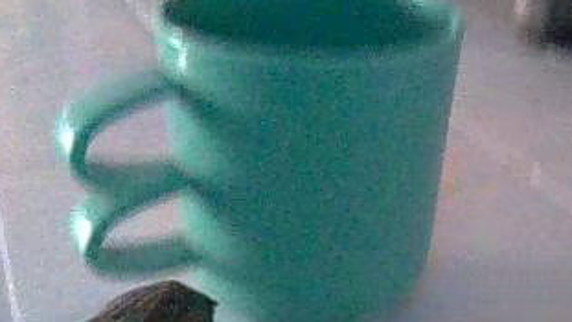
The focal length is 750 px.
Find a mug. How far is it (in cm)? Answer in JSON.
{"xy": [302, 85], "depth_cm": 16.9}
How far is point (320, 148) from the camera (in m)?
0.18
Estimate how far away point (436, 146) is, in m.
0.20
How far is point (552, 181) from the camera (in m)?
0.33
